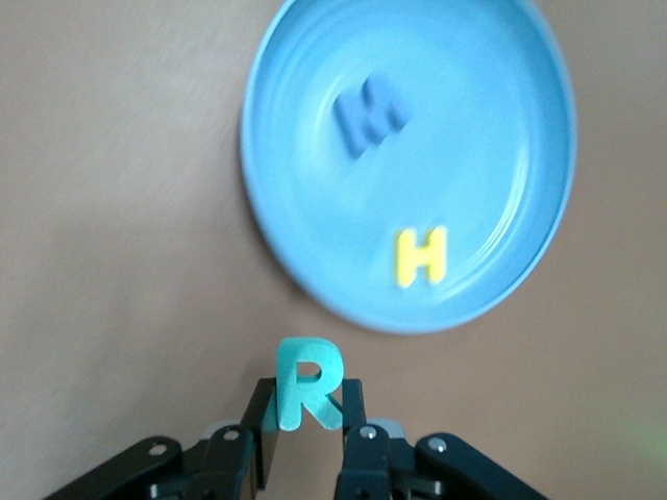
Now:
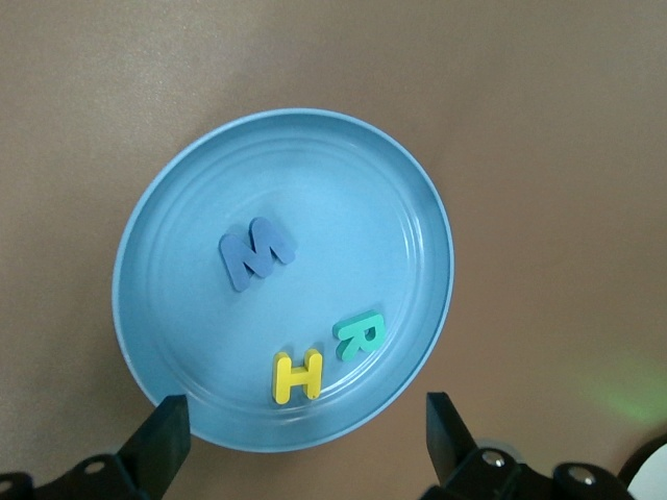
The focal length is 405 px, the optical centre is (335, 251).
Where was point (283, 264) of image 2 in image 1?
[398, 127]
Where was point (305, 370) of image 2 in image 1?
[428, 247]
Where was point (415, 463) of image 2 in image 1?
[541, 372]
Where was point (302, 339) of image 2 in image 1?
[420, 215]
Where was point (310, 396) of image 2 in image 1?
[432, 281]
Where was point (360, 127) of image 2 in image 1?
out of view
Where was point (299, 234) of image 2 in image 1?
[410, 99]
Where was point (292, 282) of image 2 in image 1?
[406, 151]
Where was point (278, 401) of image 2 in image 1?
[402, 283]
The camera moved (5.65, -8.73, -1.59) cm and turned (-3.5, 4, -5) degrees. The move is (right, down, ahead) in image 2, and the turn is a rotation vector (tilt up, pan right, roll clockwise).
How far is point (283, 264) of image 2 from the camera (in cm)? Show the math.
Match in image 1: (398, 127)
Lens distortion: small
Corrected for the turn = (398, 127) rotated by (3.5, -4, 5) degrees = (382, 106)
Parallax in y = 106 - 264 = -158 px
Pixels from centre = 106 - 251 = -145 px
Depth = (focal length * move down - pixels from centre * move ahead) / parallax = (405 * (-8.73) - (-145) * (-1.59)) / (-158) = (-3535.65 - 230.55) / (-158) = -3766.2 / (-158) = 23.8 cm
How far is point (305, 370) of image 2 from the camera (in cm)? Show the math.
Match in image 1: (428, 247)
Lens distortion: small
Corrected for the turn = (428, 247) rotated by (3.5, -4, 5) degrees = (400, 229)
Parallax in y = 229 - 370 = -141 px
Pixels from centre = 229 - 251 = -22 px
Depth = (focal length * move down - pixels from centre * move ahead) / parallax = (405 * (-8.73) - (-22) * (-1.59)) / (-141) = (-3535.65 - 34.98) / (-141) = -3570.63 / (-141) = 25.3 cm
